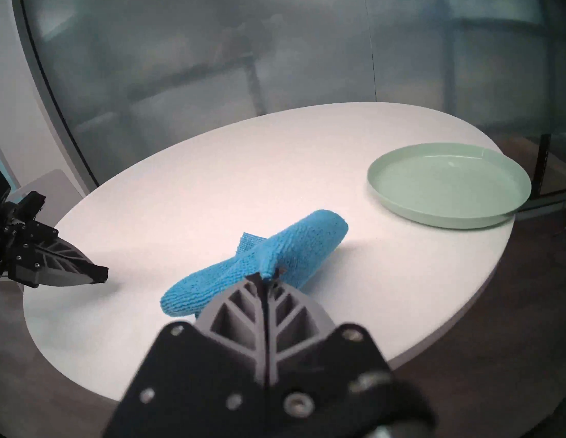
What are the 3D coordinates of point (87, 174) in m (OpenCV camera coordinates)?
(-0.972, -0.220, 1.095)

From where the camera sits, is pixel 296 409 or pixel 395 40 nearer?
pixel 296 409

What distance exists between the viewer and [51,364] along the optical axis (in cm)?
18.3

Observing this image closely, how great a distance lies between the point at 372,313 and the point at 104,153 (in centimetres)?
133.3

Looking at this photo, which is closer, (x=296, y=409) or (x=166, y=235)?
(x=296, y=409)

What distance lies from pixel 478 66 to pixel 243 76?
3.016 feet

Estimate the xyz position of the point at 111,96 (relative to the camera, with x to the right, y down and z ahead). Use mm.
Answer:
(-727, -523, 923)

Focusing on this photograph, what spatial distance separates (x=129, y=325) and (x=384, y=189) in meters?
0.320

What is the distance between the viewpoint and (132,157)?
109.0 centimetres

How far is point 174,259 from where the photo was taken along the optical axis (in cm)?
28.8

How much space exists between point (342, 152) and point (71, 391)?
56.10 inches

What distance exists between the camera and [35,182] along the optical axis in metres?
0.774

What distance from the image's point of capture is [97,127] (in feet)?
3.265

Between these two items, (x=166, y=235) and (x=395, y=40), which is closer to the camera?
(x=166, y=235)

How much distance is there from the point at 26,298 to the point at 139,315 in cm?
23.1

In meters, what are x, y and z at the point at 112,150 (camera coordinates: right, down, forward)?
(-0.807, -0.325, 1.064)

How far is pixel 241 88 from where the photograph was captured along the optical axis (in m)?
0.925

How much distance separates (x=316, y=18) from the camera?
30.67 inches

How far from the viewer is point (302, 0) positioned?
0.746 meters

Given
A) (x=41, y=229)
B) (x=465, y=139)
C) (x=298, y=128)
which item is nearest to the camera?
(x=41, y=229)

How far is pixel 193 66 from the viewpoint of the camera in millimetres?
875

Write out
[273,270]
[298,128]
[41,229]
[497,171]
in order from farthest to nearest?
1. [298,128]
2. [497,171]
3. [41,229]
4. [273,270]

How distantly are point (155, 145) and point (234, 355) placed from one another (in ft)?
3.935
